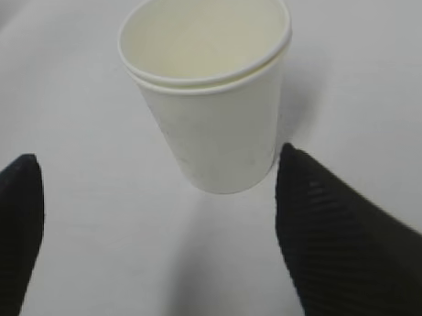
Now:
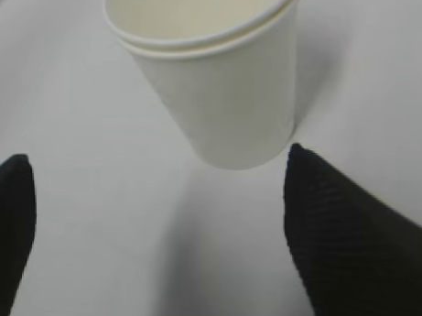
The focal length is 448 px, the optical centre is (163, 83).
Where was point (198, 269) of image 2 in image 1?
[184, 283]
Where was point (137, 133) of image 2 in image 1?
[132, 156]
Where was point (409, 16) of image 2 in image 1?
[378, 66]
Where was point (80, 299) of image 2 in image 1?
[74, 308]
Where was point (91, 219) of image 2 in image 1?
[86, 234]
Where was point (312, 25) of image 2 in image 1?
[293, 67]
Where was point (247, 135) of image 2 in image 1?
[234, 163]
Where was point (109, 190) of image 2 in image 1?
[104, 208]
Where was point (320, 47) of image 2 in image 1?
[300, 88]
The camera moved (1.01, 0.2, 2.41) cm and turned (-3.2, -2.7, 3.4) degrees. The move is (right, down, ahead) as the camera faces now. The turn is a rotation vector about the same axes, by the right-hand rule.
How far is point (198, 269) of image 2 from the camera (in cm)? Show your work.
Match in image 1: (184, 283)
Lens distortion: small
With the camera's turn undone = (184, 283) rotated by (3.2, 2.7, -3.4) degrees = (215, 252)
Parallax in x = 215 − 198 = 17 px
Pixels from centre = 215 − 163 = 52 px
Depth = (focal length × move right − pixels from centre × move ahead) ÷ parallax = (448 × 1.01 − 52 × 2.41) ÷ 17 = (452.48 − 125.32) ÷ 17 = 327.16 ÷ 17 = 19.2 cm
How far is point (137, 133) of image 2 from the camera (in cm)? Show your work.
Match in image 1: (132, 156)
Lens distortion: small
With the camera's turn undone = (132, 156) rotated by (3.2, 2.7, -3.4) degrees = (157, 131)
Parallax in x = 157 − 137 = 20 px
Pixels from centre = 157 − 163 = -6 px
Depth = (focal length × move right − pixels from centre × move ahead) ÷ parallax = (448 × 1.01 − (-6) × 2.41) ÷ 20 = (452.48 − (-14.46)) ÷ 20 = 466.94 ÷ 20 = 23.3 cm
